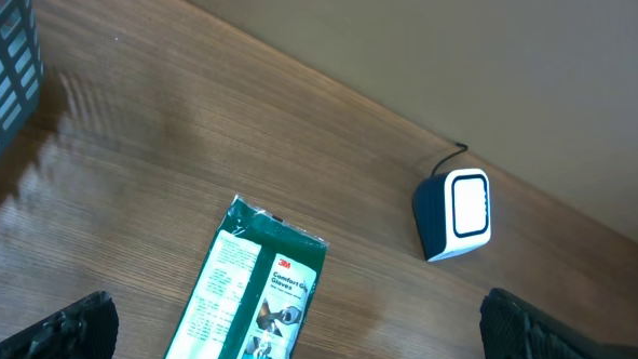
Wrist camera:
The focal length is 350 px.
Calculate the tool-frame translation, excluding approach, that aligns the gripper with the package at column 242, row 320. 6.3 cm left and 22.7 cm down
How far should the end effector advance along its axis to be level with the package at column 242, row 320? approx. 20.8 cm
